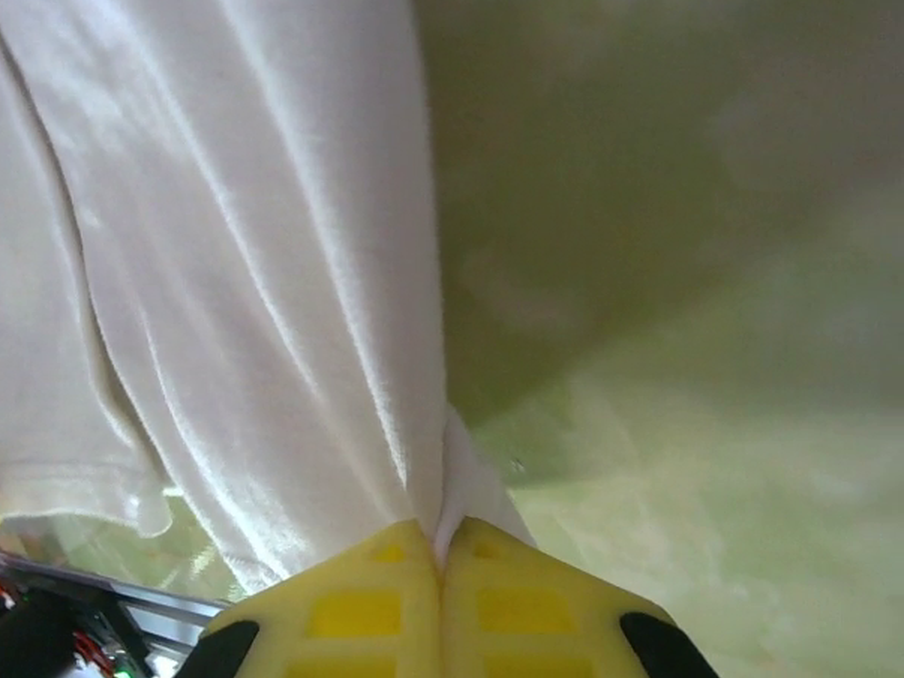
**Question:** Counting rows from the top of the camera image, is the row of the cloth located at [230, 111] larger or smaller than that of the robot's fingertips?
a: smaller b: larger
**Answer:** a

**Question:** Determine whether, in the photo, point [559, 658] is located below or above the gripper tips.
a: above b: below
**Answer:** b

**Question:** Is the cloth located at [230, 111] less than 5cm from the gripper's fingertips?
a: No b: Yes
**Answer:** a

